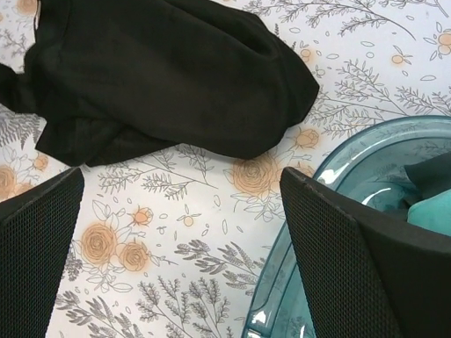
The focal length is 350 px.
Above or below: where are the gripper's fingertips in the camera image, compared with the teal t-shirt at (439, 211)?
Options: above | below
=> above
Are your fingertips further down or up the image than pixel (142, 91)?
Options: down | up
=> down
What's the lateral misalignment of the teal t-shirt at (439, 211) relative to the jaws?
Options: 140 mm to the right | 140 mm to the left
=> 140 mm to the right
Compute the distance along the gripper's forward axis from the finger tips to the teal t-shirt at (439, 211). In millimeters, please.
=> 6 mm.
